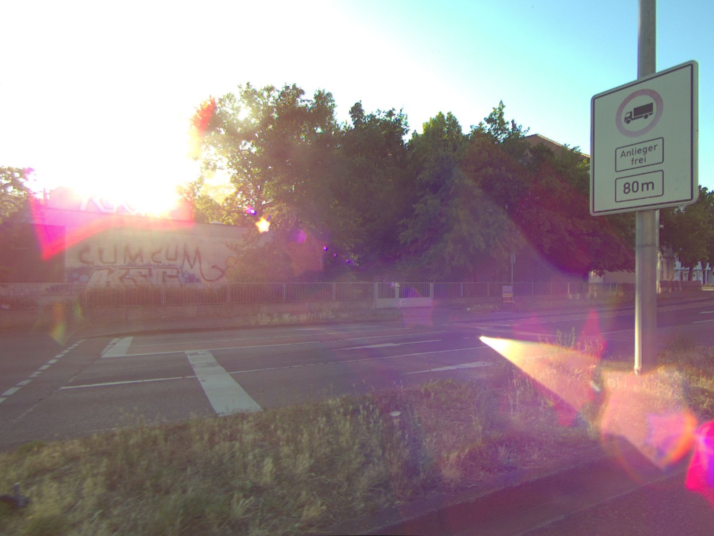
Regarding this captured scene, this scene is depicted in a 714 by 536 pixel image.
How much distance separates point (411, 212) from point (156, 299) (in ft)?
58.9

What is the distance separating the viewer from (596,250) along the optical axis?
96.0 feet

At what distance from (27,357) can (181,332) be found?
4633mm

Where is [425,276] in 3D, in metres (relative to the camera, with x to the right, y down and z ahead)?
(4.19, 0.51, 26.57)

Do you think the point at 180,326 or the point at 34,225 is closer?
the point at 180,326

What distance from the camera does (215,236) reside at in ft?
98.2

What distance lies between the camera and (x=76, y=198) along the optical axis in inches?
1022

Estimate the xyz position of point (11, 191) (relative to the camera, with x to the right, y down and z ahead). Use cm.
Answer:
(-1285, -273, 1688)

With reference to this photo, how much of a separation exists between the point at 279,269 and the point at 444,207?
1128cm

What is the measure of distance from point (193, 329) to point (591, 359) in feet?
38.6

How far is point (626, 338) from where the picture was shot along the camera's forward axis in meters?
10.1

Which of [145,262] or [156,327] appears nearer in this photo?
[156,327]

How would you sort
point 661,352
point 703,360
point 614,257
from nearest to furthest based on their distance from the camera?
point 703,360 → point 661,352 → point 614,257

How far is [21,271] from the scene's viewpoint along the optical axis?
87.4 ft

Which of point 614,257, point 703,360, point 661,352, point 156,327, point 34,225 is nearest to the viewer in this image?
point 703,360

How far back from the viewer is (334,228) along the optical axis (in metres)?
21.3

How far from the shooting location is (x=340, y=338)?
11320 mm

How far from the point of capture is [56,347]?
34.1 ft

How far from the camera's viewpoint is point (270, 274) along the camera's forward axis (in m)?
19.5

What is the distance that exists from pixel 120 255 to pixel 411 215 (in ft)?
56.6

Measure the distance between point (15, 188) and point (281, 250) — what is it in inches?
385

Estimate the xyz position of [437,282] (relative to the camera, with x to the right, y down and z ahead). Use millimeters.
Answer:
(6150, 1032, 33364)

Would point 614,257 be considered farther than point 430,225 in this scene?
Yes
